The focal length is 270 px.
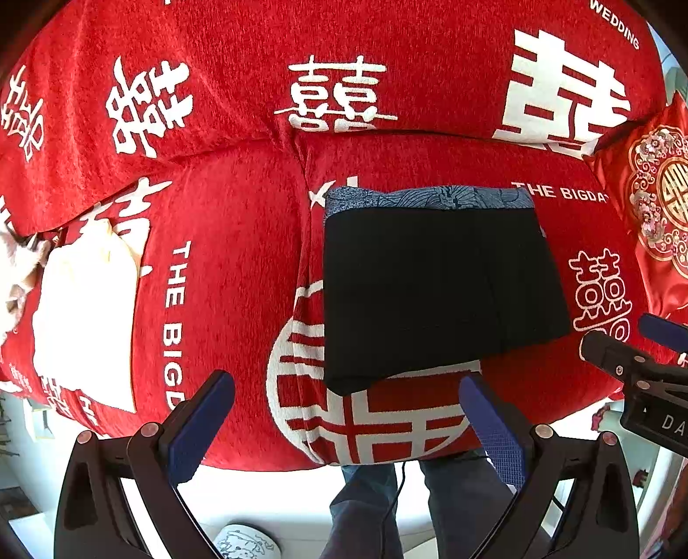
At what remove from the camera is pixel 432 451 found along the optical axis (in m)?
0.294

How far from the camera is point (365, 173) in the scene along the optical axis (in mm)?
392

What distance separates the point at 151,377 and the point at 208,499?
77.9cm

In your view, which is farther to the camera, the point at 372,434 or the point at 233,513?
the point at 233,513

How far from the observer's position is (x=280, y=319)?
33.4cm

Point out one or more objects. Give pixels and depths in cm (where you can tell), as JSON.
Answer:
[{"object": "red sofa", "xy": [238, 267], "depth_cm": 35.0}, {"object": "white cloth", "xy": [85, 320]}]

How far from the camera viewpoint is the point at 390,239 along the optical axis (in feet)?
0.853

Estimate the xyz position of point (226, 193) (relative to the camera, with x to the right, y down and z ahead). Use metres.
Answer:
(-0.192, -0.143, 0.397)

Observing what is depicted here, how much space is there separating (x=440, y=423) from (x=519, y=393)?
0.116m

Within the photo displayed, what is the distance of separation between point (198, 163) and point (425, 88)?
0.419m

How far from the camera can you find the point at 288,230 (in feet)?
1.255

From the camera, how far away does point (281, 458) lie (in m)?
0.298

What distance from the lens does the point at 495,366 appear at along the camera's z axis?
0.282m

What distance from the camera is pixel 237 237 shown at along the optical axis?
0.367 meters

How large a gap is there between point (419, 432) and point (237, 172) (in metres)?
0.480

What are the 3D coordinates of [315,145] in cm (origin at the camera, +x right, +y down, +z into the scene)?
(-4.9, -23.6, 43.0)

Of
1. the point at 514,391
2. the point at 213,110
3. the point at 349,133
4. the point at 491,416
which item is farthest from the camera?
the point at 349,133

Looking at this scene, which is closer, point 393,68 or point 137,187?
point 393,68
